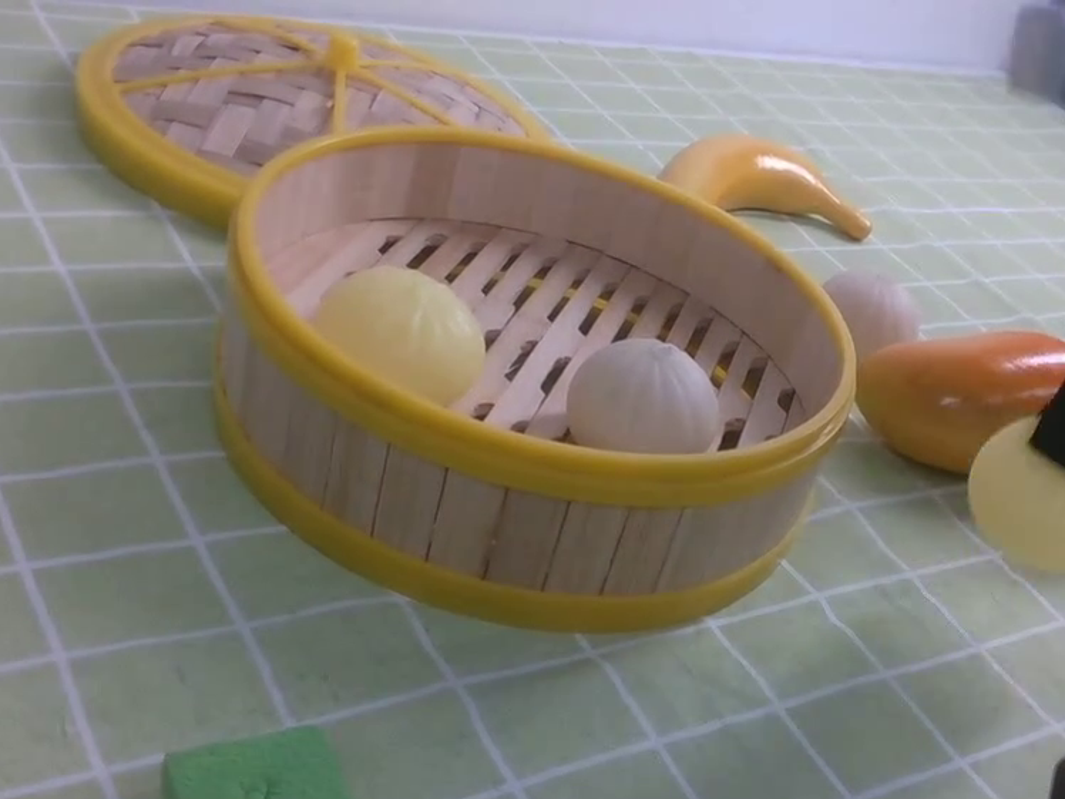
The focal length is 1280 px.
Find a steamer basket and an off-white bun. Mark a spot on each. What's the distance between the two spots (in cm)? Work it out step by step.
Steamer basket: at (467, 514), depth ≈ 37.3 cm
Off-white bun: at (642, 396), depth ≈ 40.7 cm
Difference across the image ≈ 6.3 cm
Depth difference = 40.7 - 37.3 = 3.4 cm
Straight-line distance = √(difference across the image² + depth difference²) = √(6.3² + 3.4²) = 7.2 cm
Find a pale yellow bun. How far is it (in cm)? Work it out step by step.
Location: (399, 335)
Edges: (329, 288), (481, 369)
Apparent size = √((481 - 329)² + (369 - 288)²) = 172 px
Physical size ≈ 5.4 cm
Depth = focal length × physical size / apparent size = 1280 × 5.4 / 172 = 40.2 cm
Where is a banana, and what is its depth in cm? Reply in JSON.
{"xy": [759, 175], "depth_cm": 68.3}
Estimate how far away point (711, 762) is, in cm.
37.4
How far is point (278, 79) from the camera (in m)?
0.577
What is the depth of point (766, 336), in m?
0.511
